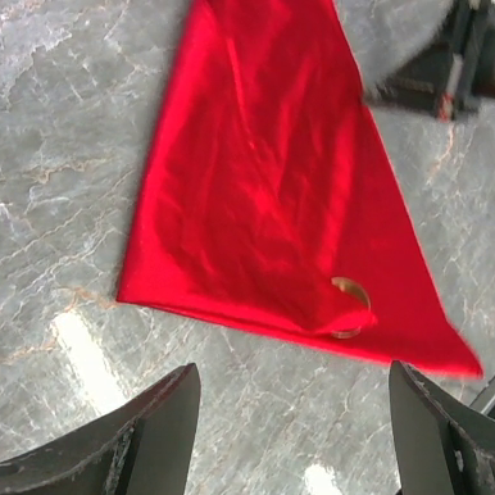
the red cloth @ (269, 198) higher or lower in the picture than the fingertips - Higher
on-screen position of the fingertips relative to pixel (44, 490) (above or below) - Above
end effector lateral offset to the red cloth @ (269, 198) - Left 2.0 centimeters
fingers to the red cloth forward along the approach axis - 23.9 centimeters
